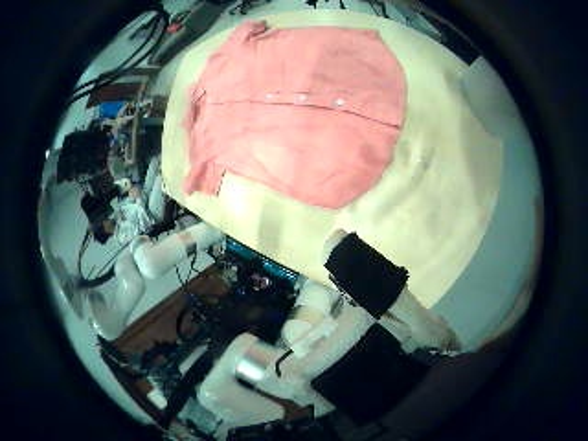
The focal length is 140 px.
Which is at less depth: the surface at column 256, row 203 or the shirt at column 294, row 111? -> The shirt at column 294, row 111 is closer to the camera.
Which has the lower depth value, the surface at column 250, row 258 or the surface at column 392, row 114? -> That would be the surface at column 392, row 114.
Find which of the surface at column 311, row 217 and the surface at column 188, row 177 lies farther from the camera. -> The surface at column 188, row 177 is the farther one.
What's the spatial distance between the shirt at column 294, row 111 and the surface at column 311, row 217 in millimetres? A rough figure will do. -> Around 233 mm, point to point.
